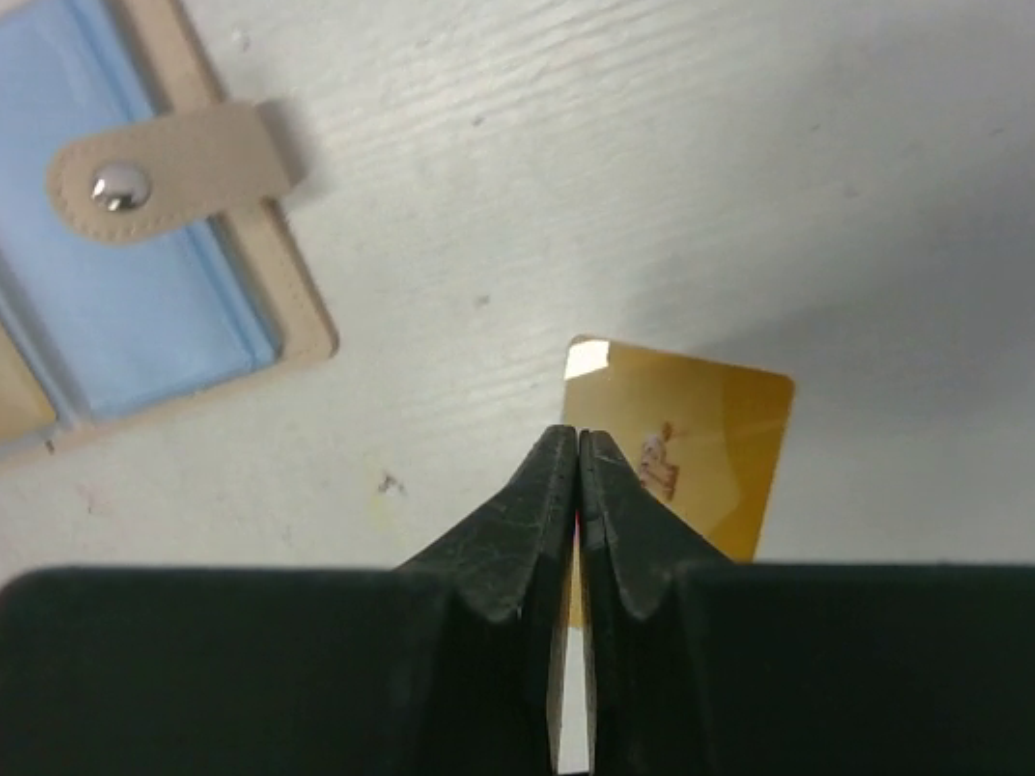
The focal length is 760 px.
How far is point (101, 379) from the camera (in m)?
0.201
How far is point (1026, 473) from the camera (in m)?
0.172
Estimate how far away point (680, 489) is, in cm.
18.9
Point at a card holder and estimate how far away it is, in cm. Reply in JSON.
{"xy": [141, 277], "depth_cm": 18.8}
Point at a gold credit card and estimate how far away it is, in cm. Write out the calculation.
Pixel: (696, 425)
Endpoints: (564, 419), (774, 470)
Size in pixels = sqrt((774 - 564)**2 + (470 - 419)**2) = 216 px
Real size ~ 5.2 cm
Depth = focal length * real size / size in pixels = 760 * 5.2 / 216 = 18.3 cm
